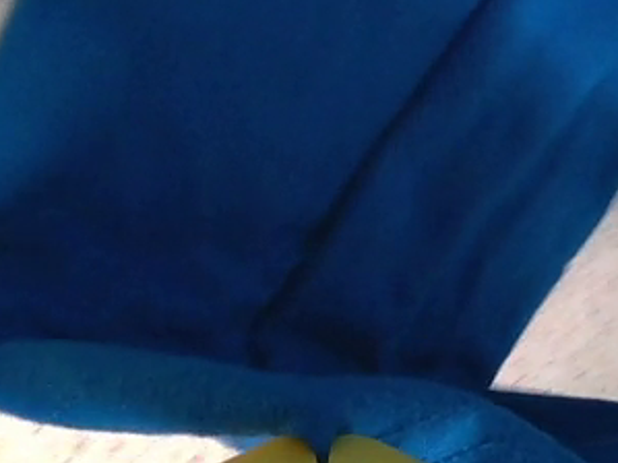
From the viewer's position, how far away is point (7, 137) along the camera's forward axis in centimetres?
15.2

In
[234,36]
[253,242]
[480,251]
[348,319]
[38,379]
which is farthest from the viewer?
[480,251]

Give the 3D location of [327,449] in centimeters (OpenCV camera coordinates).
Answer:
(0.2, 2.3, 8.7)

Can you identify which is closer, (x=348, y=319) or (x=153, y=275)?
(x=153, y=275)

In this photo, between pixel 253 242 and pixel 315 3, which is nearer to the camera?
pixel 315 3

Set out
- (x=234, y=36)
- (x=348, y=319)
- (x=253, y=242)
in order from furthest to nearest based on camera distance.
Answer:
(x=348, y=319)
(x=253, y=242)
(x=234, y=36)

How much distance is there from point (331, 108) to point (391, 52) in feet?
0.067

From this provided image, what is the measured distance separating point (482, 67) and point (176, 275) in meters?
0.097

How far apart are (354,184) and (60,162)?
0.262ft

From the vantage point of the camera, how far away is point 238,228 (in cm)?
19.5

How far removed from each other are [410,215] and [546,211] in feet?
0.203

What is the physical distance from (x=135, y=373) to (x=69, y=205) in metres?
0.047

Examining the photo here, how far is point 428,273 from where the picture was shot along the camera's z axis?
0.241 metres

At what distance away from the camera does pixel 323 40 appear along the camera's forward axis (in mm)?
182

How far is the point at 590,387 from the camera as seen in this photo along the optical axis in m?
0.362

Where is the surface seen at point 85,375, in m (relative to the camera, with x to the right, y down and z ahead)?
(-0.039, 0.025, 0.141)

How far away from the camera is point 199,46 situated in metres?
0.166

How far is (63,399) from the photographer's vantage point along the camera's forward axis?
141mm

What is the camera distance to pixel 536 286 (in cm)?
28.0

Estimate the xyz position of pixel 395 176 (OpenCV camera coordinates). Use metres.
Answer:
(0.023, -0.015, 0.215)

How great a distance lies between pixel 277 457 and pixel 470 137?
0.511 feet

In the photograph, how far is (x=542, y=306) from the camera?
0.989ft
